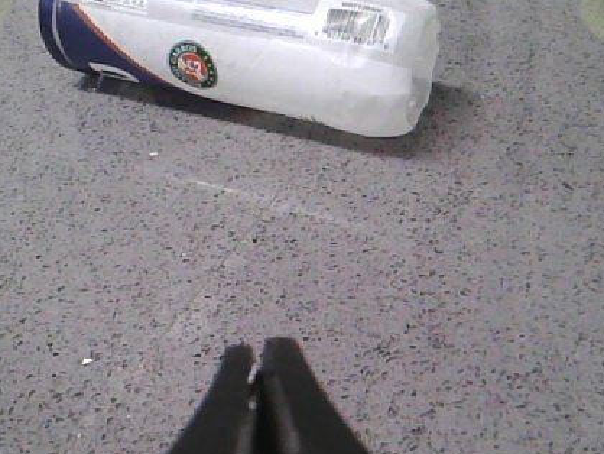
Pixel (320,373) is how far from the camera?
Depth: 27.8 centimetres.

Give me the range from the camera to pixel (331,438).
About 8.4 centimetres.

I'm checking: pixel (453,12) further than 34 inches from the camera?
no

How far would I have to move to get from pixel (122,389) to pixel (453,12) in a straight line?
Roughly 33.3 centimetres.

